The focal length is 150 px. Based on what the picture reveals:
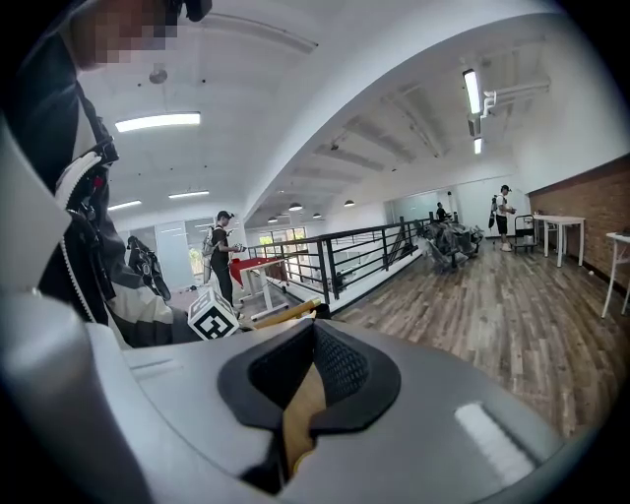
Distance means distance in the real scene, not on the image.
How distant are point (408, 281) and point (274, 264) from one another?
2.231 meters

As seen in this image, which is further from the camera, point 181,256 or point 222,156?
point 181,256

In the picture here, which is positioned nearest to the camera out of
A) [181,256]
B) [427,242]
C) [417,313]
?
[417,313]

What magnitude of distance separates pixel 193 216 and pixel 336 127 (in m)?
5.432

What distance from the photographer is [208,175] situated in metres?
4.103

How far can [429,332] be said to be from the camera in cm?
105.3

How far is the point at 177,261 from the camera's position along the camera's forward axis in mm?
4073

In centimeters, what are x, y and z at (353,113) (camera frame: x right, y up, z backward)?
(36.5, 127.4, -112.7)

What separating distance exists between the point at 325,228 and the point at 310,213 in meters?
0.907

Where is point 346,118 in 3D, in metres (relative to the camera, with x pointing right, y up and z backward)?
(0.308, 1.266, -1.194)

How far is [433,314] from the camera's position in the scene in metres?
1.269

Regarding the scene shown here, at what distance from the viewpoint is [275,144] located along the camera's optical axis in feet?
7.621

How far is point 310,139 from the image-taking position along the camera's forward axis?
150.1cm

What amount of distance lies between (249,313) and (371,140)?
487.0cm

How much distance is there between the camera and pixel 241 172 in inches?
180.17

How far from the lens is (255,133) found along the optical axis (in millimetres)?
2869

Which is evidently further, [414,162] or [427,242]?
[414,162]
